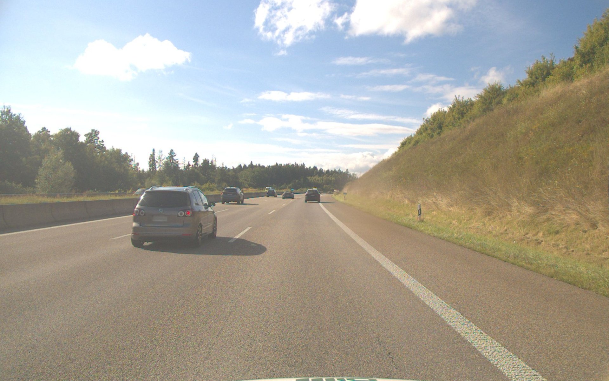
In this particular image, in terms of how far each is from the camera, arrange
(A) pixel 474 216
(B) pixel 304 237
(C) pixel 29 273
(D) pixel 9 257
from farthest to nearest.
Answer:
(A) pixel 474 216 → (B) pixel 304 237 → (D) pixel 9 257 → (C) pixel 29 273

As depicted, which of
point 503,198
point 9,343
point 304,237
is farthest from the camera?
point 503,198

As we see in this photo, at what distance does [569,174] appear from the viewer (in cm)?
1776

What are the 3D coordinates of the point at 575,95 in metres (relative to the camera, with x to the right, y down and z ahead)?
(17.45, -5.76, 33.61)

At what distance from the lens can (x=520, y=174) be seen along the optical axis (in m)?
23.7

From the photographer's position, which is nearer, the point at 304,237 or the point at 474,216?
the point at 304,237

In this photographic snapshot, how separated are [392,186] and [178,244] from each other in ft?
142

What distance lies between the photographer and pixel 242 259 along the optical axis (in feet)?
37.5

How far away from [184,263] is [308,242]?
5086 mm

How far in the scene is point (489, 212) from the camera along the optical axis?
22.9 metres

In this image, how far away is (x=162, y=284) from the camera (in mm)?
8240

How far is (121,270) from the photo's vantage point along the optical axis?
9624 mm

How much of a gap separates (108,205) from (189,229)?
58.7 feet

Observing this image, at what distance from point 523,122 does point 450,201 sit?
10287mm

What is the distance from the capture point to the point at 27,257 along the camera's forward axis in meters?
11.2

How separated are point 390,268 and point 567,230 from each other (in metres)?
8.23

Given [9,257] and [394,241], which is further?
[394,241]

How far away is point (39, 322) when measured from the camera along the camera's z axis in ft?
19.5

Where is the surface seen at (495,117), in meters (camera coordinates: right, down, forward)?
(17.68, -6.30, 48.74)

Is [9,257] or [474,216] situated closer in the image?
[9,257]

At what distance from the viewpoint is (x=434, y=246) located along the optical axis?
47.4ft

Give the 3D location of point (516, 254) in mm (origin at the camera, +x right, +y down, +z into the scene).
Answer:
(4823, 1486, 11921)

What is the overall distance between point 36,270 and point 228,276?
3669 millimetres
